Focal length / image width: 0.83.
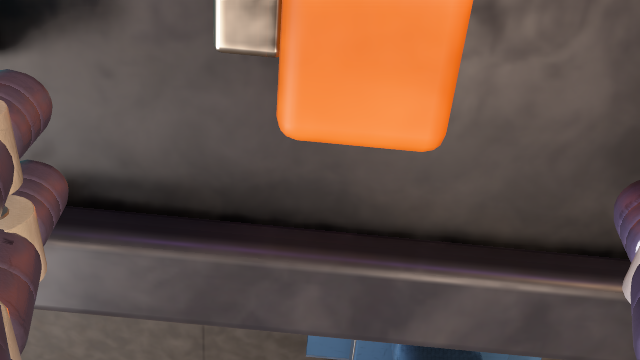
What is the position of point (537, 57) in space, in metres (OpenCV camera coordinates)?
(0.108, -0.061, 0.265)

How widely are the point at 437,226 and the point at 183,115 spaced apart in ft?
0.514

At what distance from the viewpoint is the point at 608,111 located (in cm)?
27.6

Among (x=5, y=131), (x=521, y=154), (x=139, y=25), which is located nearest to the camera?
(x=5, y=131)

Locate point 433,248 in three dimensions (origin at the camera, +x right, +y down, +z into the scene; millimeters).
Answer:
(64, 38, 300)

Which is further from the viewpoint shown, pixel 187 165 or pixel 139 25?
pixel 187 165

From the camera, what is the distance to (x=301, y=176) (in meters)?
0.300

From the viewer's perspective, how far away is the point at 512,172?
29.3cm

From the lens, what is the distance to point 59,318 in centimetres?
149.0

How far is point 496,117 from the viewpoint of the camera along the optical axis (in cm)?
28.0

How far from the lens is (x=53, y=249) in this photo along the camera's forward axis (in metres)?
0.287

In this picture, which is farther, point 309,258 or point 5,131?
point 309,258

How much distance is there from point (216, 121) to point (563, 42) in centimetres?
18.1

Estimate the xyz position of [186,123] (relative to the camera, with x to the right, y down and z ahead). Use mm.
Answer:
(-72, -31, 289)

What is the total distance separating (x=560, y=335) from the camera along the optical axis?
29.8cm

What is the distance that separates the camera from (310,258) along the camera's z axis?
286 millimetres

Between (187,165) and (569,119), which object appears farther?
(187,165)

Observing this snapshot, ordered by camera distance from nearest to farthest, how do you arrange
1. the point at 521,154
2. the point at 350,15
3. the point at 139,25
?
the point at 350,15 < the point at 139,25 < the point at 521,154

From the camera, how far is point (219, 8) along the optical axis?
0.182 metres

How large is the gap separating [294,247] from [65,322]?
1441mm

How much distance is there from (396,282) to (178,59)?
164 millimetres

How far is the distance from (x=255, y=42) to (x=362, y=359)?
40.47 inches

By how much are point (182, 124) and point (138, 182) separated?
1.83 inches
